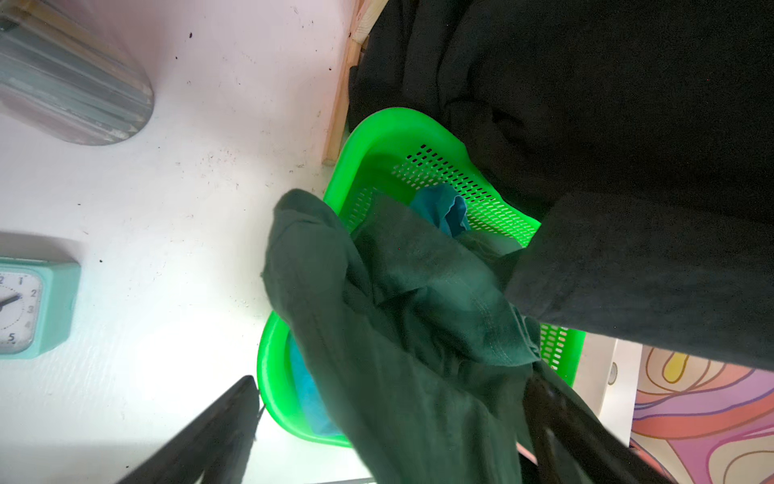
1. How do I get my jaws over to the green basket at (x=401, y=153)? Need all three directions. Answer in a sentence.
The three-part move needed to put the fingertips on the green basket is 13 mm right, 36 mm up and 219 mm forward.
